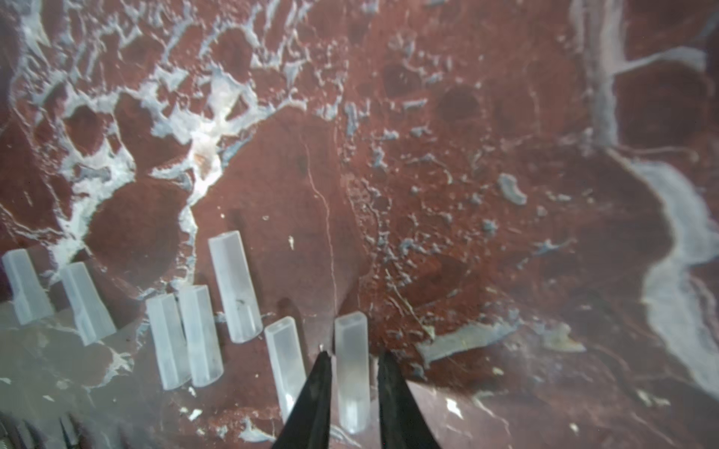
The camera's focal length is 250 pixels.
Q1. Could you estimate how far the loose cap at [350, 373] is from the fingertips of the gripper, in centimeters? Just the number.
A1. 0.3

